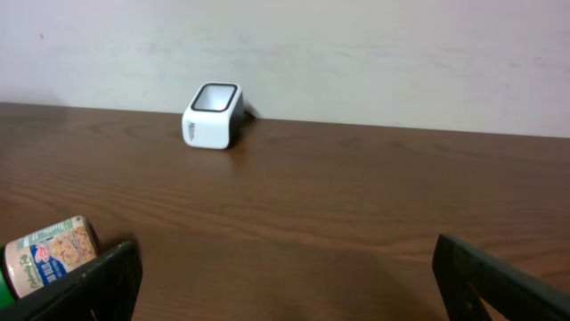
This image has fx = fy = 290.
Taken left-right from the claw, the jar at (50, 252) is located 19.7 cm left.
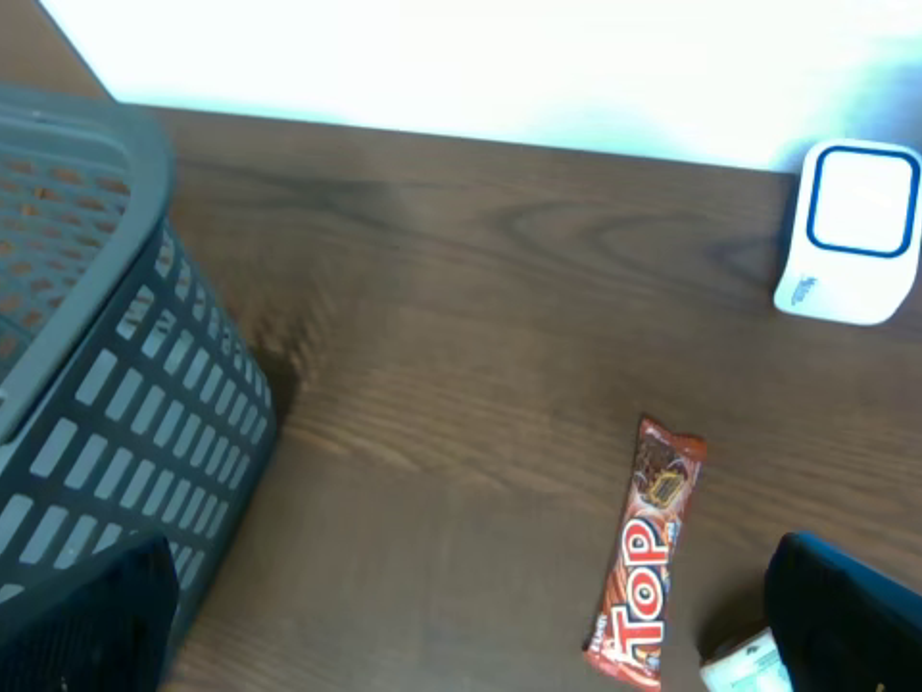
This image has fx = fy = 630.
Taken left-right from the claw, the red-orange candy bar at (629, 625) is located 10.9 cm right.
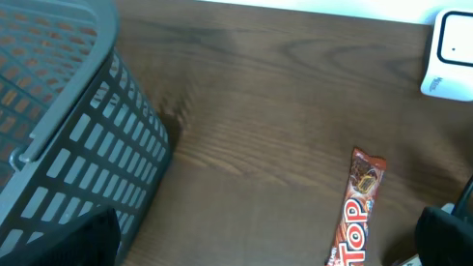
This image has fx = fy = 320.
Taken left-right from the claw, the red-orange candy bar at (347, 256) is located 10.9 cm right.
